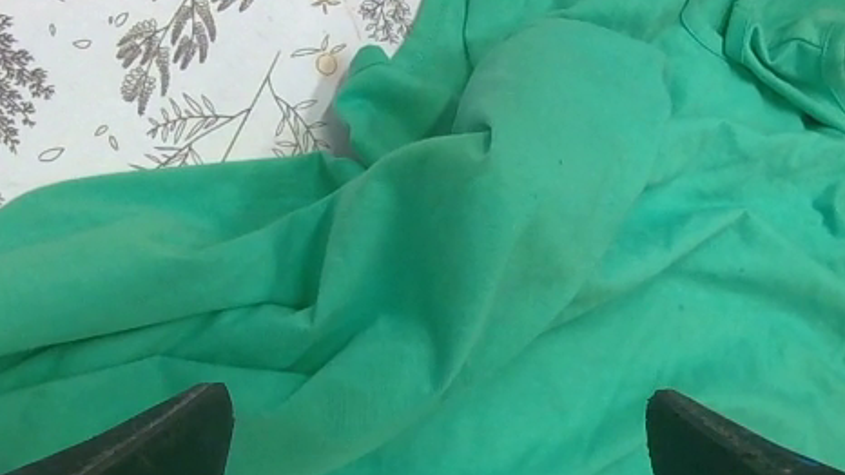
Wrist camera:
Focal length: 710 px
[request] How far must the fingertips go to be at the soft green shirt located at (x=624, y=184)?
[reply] 0.129 m
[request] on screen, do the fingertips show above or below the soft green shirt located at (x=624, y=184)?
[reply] below
